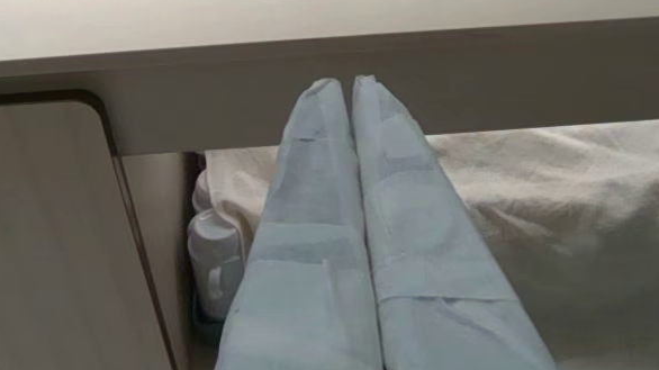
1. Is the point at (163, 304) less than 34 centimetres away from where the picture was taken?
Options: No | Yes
No
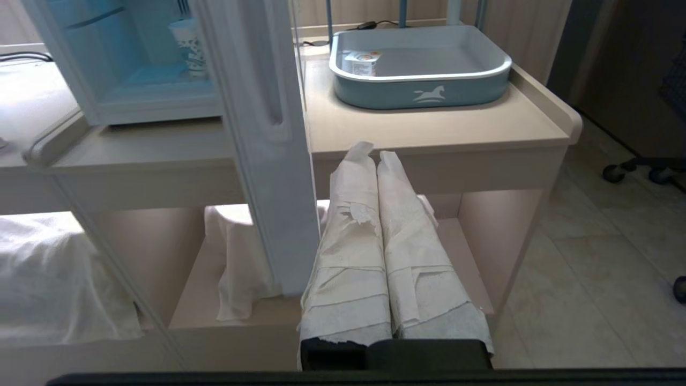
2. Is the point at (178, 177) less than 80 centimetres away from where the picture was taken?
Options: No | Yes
Yes
